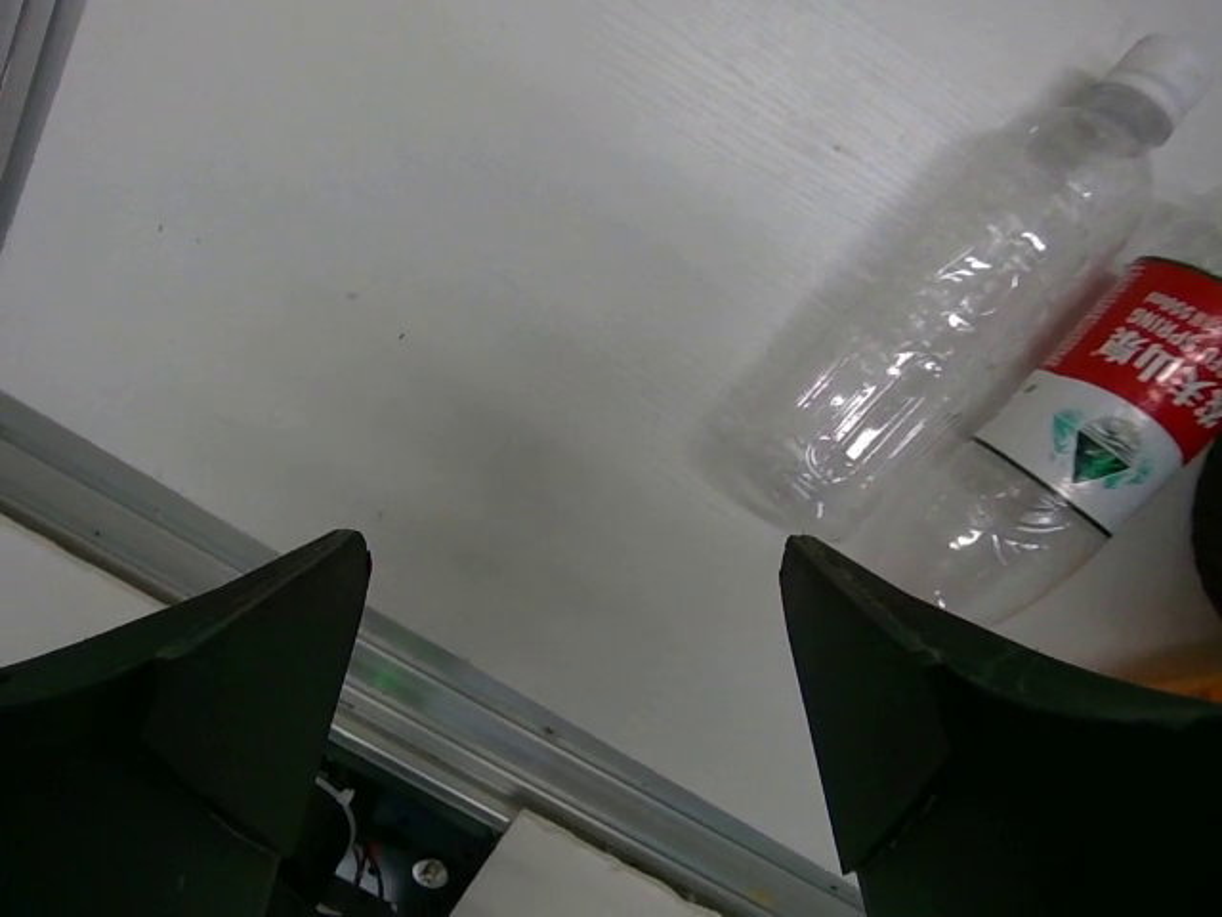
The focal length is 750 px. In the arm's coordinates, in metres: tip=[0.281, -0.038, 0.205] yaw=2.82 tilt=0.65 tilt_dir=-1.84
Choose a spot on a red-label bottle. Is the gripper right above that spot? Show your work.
Red-label bottle: pixel (1119, 409)
Where the gripper would land: (606, 403)
Gap right in the picture ≈ 0.186 m
Gap up in the picture ≈ 0.009 m
Picture right, in the arm's axes = (cos(yaw), sin(yaw)) = (cos(2.82), sin(2.82)) = (-0.949, 0.316)
Picture up, in the arm's axes = (-sin(yaw), cos(yaw)) = (-0.316, -0.949)
Move = gap right × picture right + gap up × picture up = 0.186 × (-0.949, 0.316) + 0.009 × (-0.316, -0.949) = (-0.179, 0.050) m
New position = tip + move = (0.281, -0.038) + (-0.179, 0.050) = (0.102, 0.012) m
Distance to move = √((-0.179)² + 0.050²) = 0.186 m
Lined up (within 0.02 m)? 0.186 ≥ 0.02, so no
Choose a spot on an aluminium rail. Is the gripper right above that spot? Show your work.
Aluminium rail: pixel (478, 698)
Where the gripper would land: (606, 403)
Gap right in the picture ≈ -0.067 m
Gap up in the picture ≈ -0.156 m
Picture right, in the arm's axes = (cos(yaw), sin(yaw)) = (cos(2.82), sin(2.82)) = (-0.949, 0.316)
Picture up, in the arm's axes = (-sin(yaw), cos(yaw)) = (-0.316, -0.949)
Move = gap right × picture right + gap up × picture up = -0.067 × (-0.949, 0.316) + (-0.156) × (-0.316, -0.949) = (0.113, 0.127) m
New position = tip + move = (0.281, -0.038) + (0.113, 0.127) = (0.394, 0.089) m
Distance to move = √(0.113² + 0.127²) = 0.170 m
Lined up (within 0.02 m)? 0.170 ≥ 0.02, so no
